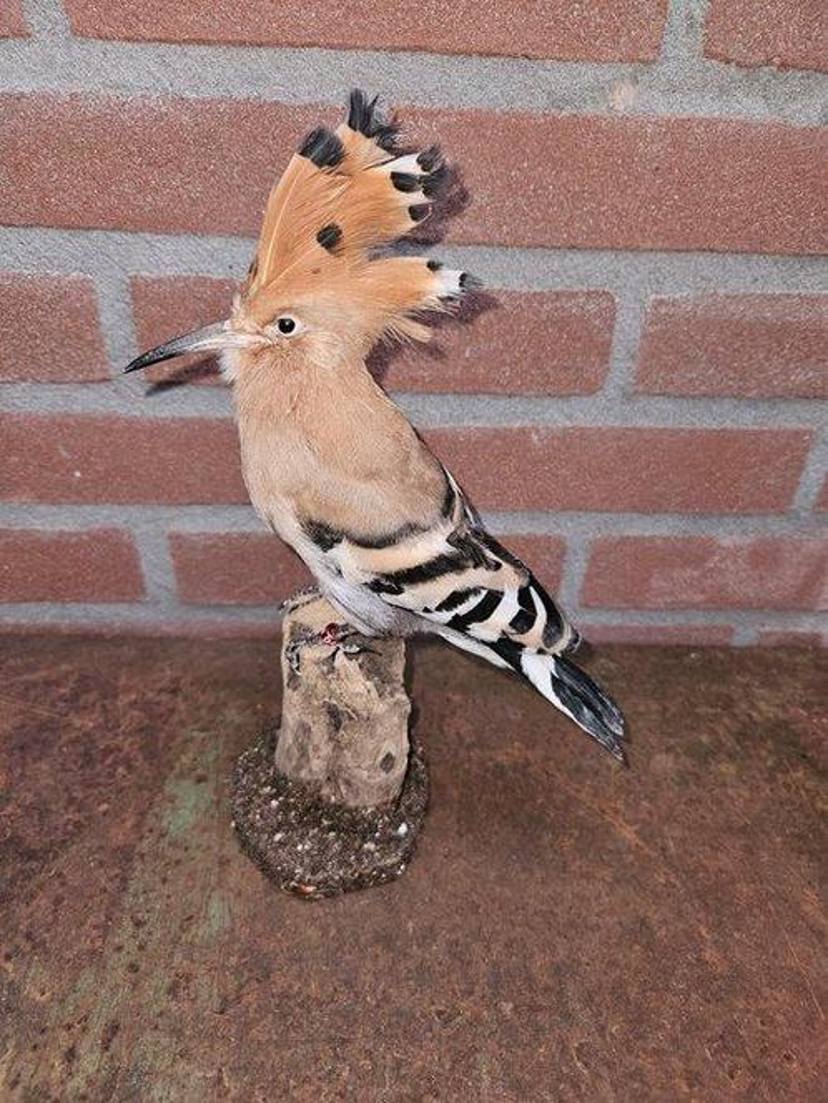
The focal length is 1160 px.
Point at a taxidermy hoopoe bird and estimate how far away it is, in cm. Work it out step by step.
Pixel: (356, 426)
Edges: (286, 171), (616, 754)
Size in the image = √((616 - 286)² + (754 - 171)²) = 670 px
Actual size ≈ 26.6 cm
Depth = focal length · actual size / size in the image = 1160 · 26.6 / 670 = 46.1 cm
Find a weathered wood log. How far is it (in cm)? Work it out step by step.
Pixel: (333, 763)
Edges: (320, 896), (340, 617)
Size in the image = √((340 - 320)² + (896 - 617)²) = 280 px
Actual size ≈ 11.2 cm
Depth = focal length · actual size / size in the image = 1160 · 11.2 / 280 = 46.4 cm
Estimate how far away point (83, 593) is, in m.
0.563
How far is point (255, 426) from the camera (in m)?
0.462
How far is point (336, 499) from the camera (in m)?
0.465
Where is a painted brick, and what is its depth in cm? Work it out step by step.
Pixel: (441, 366)
Edges: (135, 319), (607, 352)
Size in the image = √((607 - 135)² + (352 - 319)²) = 473 px
Actual size ≈ 20.4 cm
Depth = focal length · actual size / size in the image = 1160 · 20.4 / 473 = 50.0 cm
